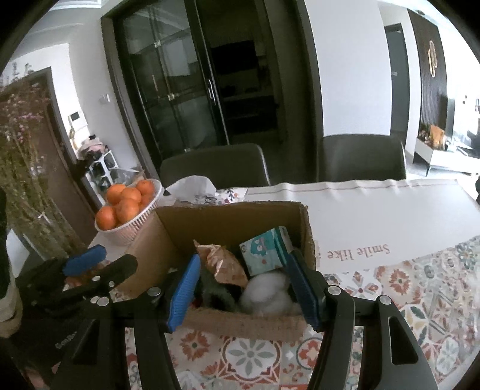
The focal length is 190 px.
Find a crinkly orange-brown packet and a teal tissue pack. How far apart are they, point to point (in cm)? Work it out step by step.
Crinkly orange-brown packet: pixel (228, 264), depth ≈ 23.6 cm
Teal tissue pack: pixel (264, 250), depth ≈ 24.0 cm
Offset in the image plane ≈ 5.1 cm
Depth offset = 24.0 − 23.6 = 0.4 cm
Straight-line distance = √(offset in the image plane² + depth offset²) = √(5.1² + 0.4²) = 5.1 cm
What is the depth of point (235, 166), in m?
0.549
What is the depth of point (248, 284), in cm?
23.9
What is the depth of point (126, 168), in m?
1.493
